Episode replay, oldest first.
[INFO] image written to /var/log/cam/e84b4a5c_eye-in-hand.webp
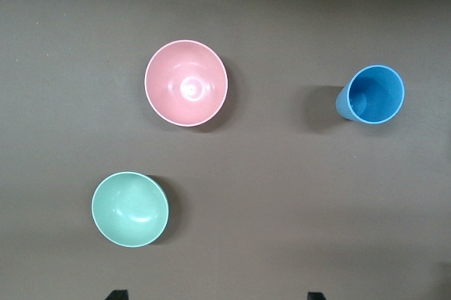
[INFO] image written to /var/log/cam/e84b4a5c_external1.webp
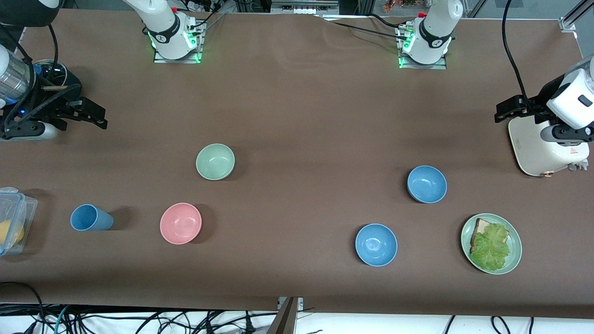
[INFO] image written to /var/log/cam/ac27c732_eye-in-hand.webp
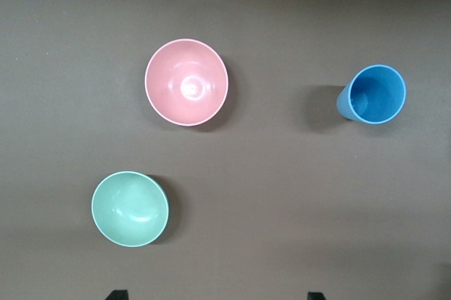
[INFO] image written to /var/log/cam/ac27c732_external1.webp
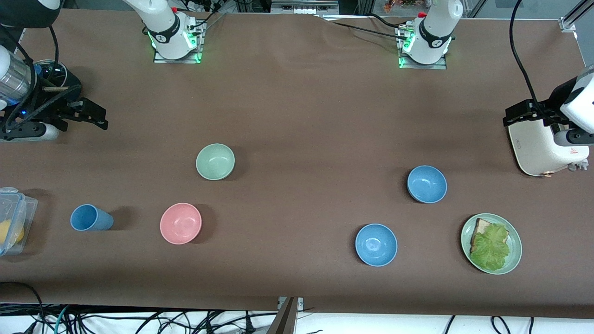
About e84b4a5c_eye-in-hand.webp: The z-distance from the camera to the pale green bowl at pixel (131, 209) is 575 mm.
